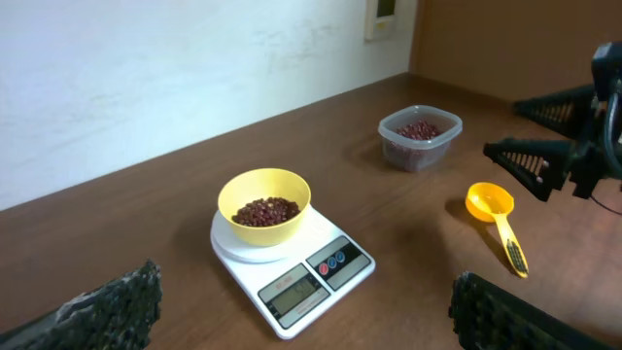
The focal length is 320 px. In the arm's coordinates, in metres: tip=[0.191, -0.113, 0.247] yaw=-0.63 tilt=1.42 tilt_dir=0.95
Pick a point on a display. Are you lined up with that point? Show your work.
Display: pixel (298, 292)
Where the gripper would land if it went straight down: below the image
Offset right in the image ≈ -0.021 m
Offset up in the image ≈ 0.167 m
Image right, in the arm's axes = (cos(yaw), sin(yaw)) = (cos(-0.63), sin(-0.63)) = (0.808, -0.589)
Image up, in the arm's axes = (-sin(yaw), cos(yaw)) = (0.589, 0.808)
Move = offset right × image right + offset up × image up = -0.021 × (0.808, -0.589) + 0.167 × (0.589, 0.808) = (0.081, 0.147) m
Target = tip + move = (0.191, -0.113) + (0.081, 0.147) = (0.272, 0.034) m
Length of the move = √(0.081² + 0.147²) = 0.168 m
Lined up (within 0.02 m)? 0.168 ≥ 0.02, so no
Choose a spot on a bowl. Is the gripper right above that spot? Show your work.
Bowl: pixel (259, 184)
Where the gripper would land if it went straight down: below the image
Offset right in the image ≈ -0.081 m
Offset up in the image ≈ 0.311 m
Image right, in the arm's axes = (cos(yaw), sin(yaw)) = (cos(-0.63), sin(-0.63)) = (0.808, -0.589)
Image up, in the arm's axes = (-sin(yaw), cos(yaw)) = (0.589, 0.808)
Move = offset right × image right + offset up × image up = -0.081 × (0.808, -0.589) + 0.311 × (0.589, 0.808) = (0.118, 0.299) m
Target = tip + move = (0.191, -0.113) + (0.118, 0.299) = (0.309, 0.186) m
Length of the move = √(0.118² + 0.299²) = 0.321 m
Lined up (within 0.02 m)? 0.321 ≥ 0.02, so no
